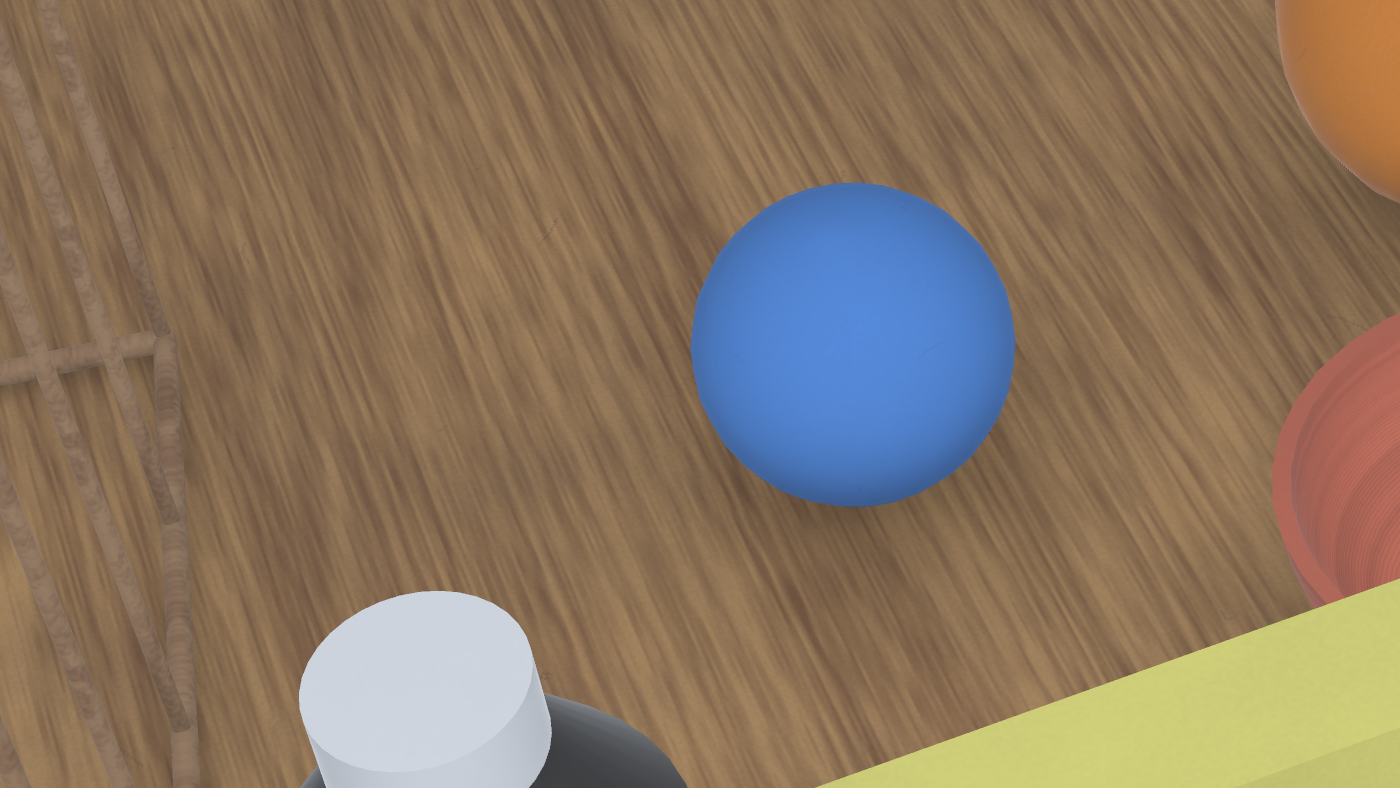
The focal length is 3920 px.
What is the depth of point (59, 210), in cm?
64.0
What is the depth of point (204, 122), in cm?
77.9
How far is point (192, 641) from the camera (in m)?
0.674
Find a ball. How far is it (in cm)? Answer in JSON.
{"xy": [853, 345], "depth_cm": 63.8}
